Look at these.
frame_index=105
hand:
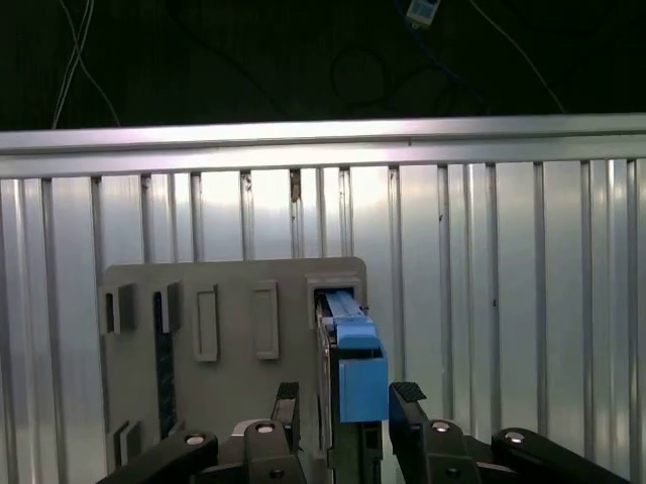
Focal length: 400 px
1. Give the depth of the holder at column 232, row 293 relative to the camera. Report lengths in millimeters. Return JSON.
{"result_mm": 310}
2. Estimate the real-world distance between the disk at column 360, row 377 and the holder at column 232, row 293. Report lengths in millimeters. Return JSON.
{"result_mm": 169}
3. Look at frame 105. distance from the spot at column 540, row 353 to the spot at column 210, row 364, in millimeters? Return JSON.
{"result_mm": 267}
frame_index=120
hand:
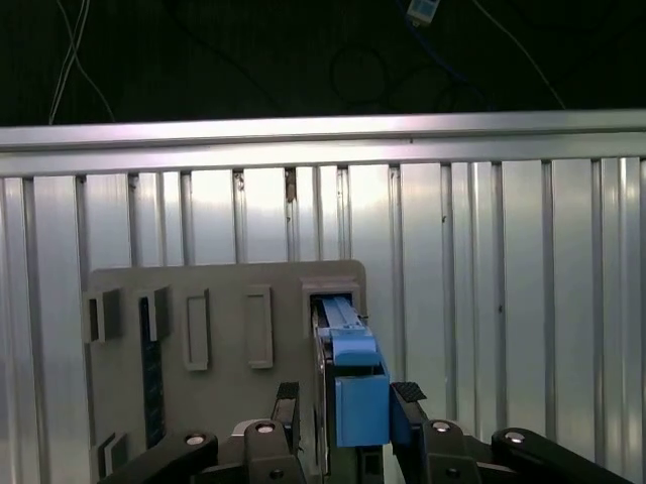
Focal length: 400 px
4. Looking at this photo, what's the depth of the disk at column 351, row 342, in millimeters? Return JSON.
{"result_mm": 154}
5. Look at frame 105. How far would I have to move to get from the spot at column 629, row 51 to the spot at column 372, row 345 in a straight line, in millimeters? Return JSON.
{"result_mm": 1431}
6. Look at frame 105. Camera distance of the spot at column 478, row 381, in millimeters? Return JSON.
{"result_mm": 326}
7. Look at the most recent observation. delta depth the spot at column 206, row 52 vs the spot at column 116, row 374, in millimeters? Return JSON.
{"result_mm": 793}
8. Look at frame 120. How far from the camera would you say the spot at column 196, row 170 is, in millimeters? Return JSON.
{"result_mm": 300}
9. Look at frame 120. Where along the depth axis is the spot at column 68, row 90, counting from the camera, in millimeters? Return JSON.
{"result_mm": 1095}
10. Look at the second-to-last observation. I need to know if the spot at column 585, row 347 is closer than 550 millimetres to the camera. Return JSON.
{"result": true}
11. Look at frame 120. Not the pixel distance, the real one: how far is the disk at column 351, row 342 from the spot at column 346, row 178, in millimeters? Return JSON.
{"result_mm": 178}
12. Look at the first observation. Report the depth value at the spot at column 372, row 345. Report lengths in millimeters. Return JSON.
{"result_mm": 160}
